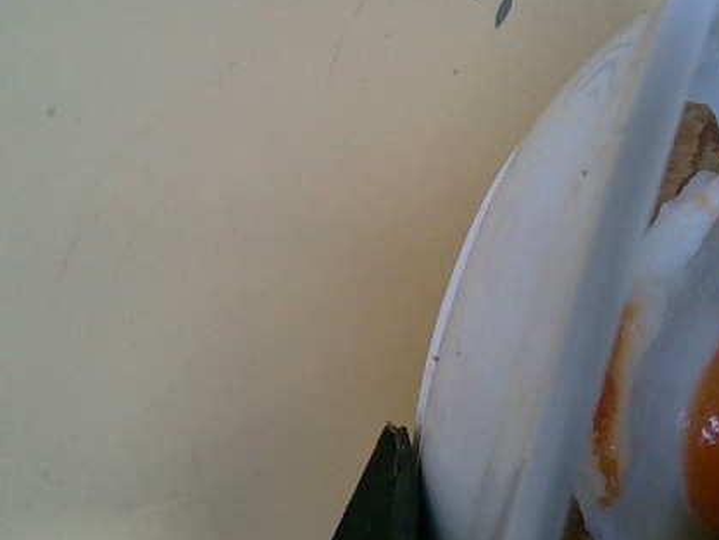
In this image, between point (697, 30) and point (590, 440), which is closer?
point (697, 30)

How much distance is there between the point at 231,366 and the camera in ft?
0.342

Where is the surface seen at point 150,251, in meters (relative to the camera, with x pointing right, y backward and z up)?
(-0.029, -0.094, 0.003)

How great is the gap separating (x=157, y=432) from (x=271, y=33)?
61mm

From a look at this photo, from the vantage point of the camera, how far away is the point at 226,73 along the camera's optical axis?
0.328 ft

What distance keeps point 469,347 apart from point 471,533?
0.86 inches

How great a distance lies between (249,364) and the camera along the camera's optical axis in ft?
0.349

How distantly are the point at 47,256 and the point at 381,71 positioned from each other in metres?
0.064

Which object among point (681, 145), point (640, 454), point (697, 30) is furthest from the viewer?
point (681, 145)

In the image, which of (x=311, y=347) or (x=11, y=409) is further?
(x=311, y=347)

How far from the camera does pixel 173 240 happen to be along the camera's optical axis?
0.317 feet

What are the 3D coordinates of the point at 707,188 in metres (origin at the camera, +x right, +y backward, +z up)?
(0.060, -0.118, 0.014)

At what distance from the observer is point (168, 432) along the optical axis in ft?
0.321

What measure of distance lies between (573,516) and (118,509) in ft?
0.243

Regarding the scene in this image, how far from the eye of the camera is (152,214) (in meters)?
0.094

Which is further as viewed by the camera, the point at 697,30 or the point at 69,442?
the point at 69,442

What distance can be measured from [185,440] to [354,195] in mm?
48

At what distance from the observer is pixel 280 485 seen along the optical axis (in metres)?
0.112

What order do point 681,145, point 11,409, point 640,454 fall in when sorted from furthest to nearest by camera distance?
1. point 681,145
2. point 640,454
3. point 11,409

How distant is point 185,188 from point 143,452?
3.8 centimetres

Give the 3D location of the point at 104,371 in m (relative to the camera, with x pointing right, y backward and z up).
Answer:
(-0.034, -0.091, -0.014)

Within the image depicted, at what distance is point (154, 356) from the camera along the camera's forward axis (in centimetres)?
9.6

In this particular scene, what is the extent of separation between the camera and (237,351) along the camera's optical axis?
105 mm
